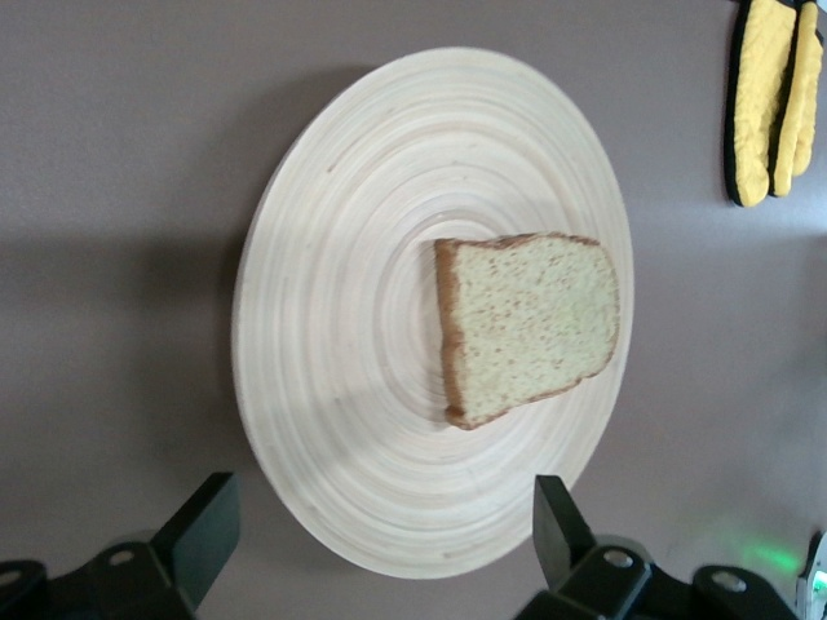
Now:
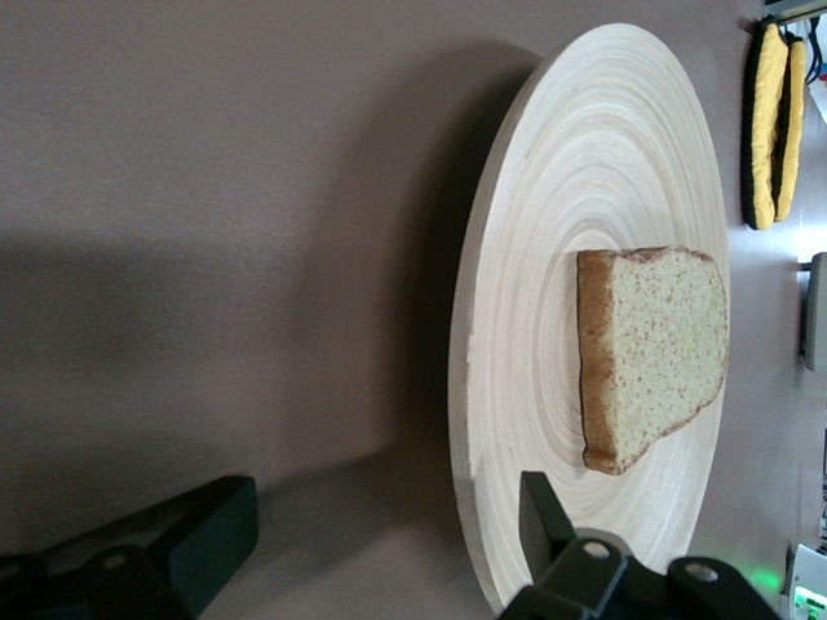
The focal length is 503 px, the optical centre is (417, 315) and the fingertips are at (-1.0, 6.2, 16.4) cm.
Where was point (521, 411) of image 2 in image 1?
[355, 372]
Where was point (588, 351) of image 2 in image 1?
[445, 325]
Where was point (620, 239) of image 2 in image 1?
[496, 226]
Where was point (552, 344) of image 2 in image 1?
[402, 318]
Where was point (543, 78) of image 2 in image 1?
[330, 106]
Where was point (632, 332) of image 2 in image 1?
[487, 310]
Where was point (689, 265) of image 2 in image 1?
[566, 249]
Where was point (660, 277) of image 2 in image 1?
[526, 261]
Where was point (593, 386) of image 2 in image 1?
[448, 355]
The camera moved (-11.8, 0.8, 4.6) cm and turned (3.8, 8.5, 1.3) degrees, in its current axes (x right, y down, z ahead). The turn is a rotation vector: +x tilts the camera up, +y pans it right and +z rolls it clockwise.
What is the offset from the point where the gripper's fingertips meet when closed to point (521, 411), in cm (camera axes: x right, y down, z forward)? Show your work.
Match in image 1: (355, 372)
Lens distortion: small
Corrected for the turn = (355, 372) rotated by (-3.8, -8.5, -1.3) degrees = (278, 411)
Shift in x = 278 - 521 = -243 px
Pixels from centre = 278 - 417 = -139 px
Depth = (focal length * move right - pixels from centre * move ahead) / shift = (503 * (-11.8) - (-139) * 4.6) / (-243) = (-5935.4 - (-639.4)) / (-243) = -5296 / (-243) = 21.8 cm
Right of the camera = (x - centre x) * depth / focal length = (521 - 417) * 21.8 / 503 = 4.5 cm
Down from the camera = (y - centre y) * depth / focal length = (411 - 315) * 21.8 / 503 = 4.2 cm
From the fingertips = (right, down, depth) - fingertips = (4.5, 4.2, 21.8) - (-1.0, 6.2, 16.4) = (5.5, -2.0, 5.4) cm
Between the fingers? no
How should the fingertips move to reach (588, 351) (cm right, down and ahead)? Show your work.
Match in image 1: (445, 325)
Lens distortion: small
Corrected for the turn = (445, 325) rotated by (-3.8, -8.5, -1.3) degrees = (371, 359)
Shift in x = 371 - 588 = -217 px
Pixels from centre = 371 - 417 = -46 px
Depth = (focal length * move right - pixels from centre * move ahead) / shift = (503 * (-11.8) - (-46) * 4.6) / (-217) = (-5935.4 - (-211.6)) / (-217) = -5723.8 / (-217) = 26.4 cm
Right of the camera = (x - centre x) * depth / focal length = (588 - 417) * 26.4 / 503 = 9.0 cm
Down from the camera = (y - centre y) * depth / focal length = (351 - 315) * 26.4 / 503 = 1.9 cm
From the fingertips = (right, down, depth) - fingertips = (9.0, 1.9, 26.4) - (-1.0, 6.2, 16.4) = (10.0, -4.3, 10.0) cm
Between the fingers? no
